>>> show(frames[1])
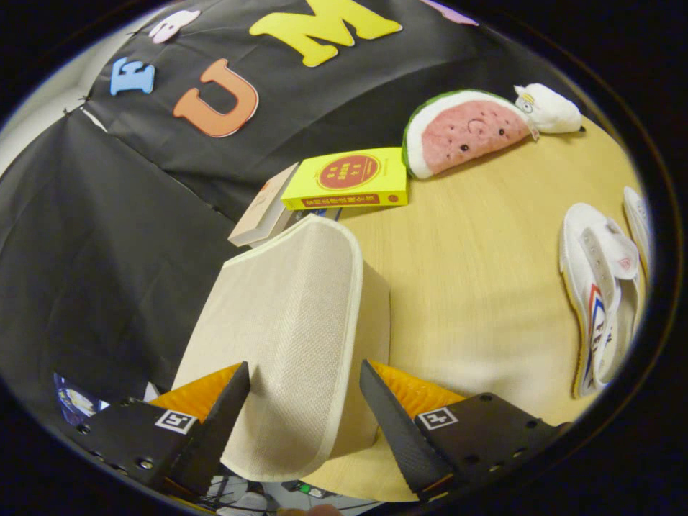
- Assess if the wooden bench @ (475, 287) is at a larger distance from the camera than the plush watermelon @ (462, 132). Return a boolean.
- false
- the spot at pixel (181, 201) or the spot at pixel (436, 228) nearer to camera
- the spot at pixel (436, 228)
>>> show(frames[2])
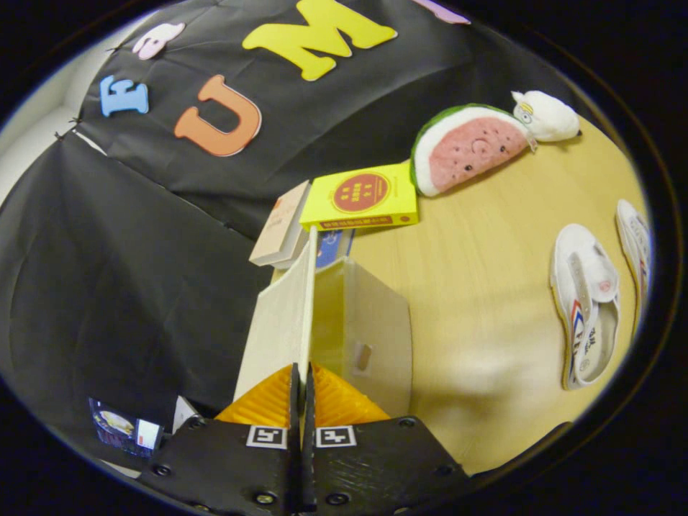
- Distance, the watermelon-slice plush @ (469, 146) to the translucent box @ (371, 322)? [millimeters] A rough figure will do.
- 395 mm
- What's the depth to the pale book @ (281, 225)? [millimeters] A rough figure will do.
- 592 mm
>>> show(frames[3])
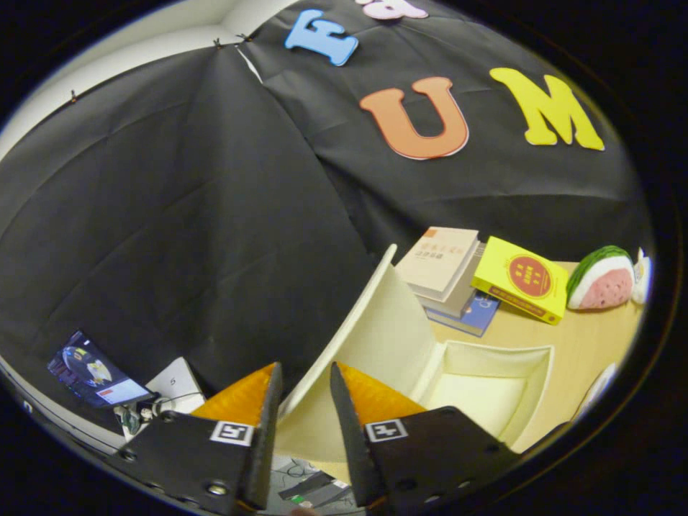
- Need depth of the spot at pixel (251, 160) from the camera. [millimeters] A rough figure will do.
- 685 mm
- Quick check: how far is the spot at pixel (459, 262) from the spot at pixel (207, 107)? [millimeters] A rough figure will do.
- 981 mm
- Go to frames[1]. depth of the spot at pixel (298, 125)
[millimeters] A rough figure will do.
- 592 mm
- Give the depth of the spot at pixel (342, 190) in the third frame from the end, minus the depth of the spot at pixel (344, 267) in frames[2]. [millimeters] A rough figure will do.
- 171 mm
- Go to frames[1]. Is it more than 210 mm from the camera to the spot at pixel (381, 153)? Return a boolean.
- true
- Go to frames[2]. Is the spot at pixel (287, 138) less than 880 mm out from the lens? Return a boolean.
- true
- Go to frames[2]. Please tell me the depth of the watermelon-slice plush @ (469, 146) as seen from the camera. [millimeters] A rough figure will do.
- 339 mm
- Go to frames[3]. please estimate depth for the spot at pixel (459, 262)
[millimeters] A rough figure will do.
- 531 mm
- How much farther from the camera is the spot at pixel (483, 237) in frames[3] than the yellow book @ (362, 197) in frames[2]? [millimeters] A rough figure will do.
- 210 mm
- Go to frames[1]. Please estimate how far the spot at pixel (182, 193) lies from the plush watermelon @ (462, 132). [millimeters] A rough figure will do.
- 1027 mm
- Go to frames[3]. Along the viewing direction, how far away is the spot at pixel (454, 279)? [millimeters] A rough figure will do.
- 505 mm
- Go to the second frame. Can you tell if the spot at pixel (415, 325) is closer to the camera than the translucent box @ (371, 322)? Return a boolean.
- false
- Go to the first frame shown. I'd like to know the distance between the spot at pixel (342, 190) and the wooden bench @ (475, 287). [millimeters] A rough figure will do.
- 314 mm
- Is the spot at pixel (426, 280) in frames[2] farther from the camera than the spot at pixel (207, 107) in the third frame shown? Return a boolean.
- false
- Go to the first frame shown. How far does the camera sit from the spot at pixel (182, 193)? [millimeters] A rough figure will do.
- 786 mm
